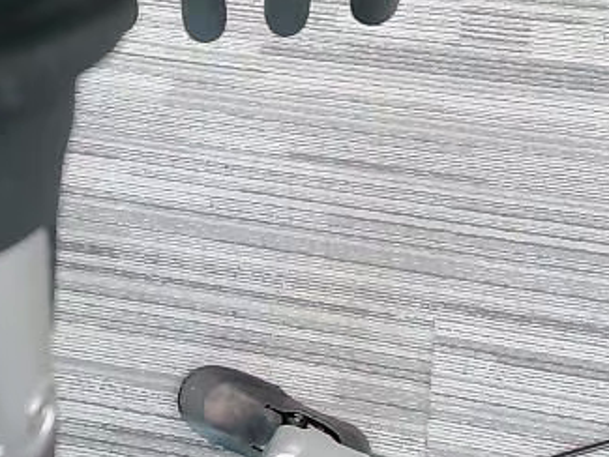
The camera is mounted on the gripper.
The spot at x=566, y=291 sits 59.4 centimeters from the camera.
The actual distance between the spot at x=259, y=343 and the spot at x=175, y=214 is close to 14.3 centimeters.
Between the spot at x=175, y=214 and the spot at x=574, y=19, the lens is nearest to the spot at x=175, y=214.
The estimated distance from the spot at x=519, y=373 to the spot at x=246, y=132 is 32.3 centimeters.
distance from the spot at x=574, y=19 to the spot at x=304, y=240 is roughly 35.3 centimeters
